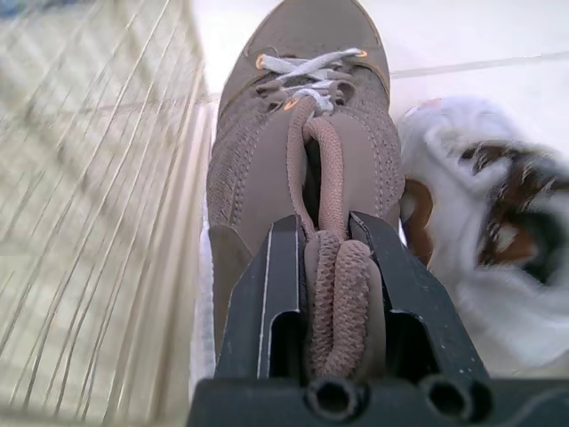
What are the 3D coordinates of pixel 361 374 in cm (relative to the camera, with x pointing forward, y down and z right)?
(6.0, 2.8, 1.3)

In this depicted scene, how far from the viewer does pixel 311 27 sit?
17.5 centimetres

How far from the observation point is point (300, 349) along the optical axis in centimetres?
6.3

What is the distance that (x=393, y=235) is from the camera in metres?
0.081

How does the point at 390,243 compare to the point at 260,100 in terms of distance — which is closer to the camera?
the point at 390,243

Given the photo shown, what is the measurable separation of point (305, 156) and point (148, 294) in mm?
119

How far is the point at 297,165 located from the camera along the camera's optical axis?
103 millimetres

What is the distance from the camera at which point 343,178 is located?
0.097 metres

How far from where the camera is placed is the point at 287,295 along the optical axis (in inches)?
2.45

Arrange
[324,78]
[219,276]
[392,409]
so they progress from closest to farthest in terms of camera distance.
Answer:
[392,409]
[219,276]
[324,78]

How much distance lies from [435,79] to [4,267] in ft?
1.047

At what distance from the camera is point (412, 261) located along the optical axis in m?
0.070

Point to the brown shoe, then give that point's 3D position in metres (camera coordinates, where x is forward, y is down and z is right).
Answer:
(302, 142), at (0.107, -0.022, 0.005)

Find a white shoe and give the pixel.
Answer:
[480,266]

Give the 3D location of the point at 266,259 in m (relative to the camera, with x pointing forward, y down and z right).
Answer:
(0.072, 0.009, -0.004)

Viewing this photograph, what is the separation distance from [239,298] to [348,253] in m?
0.023

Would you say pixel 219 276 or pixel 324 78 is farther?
pixel 324 78

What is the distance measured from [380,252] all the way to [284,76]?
10.4 centimetres

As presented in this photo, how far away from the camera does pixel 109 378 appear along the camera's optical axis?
0.517 feet
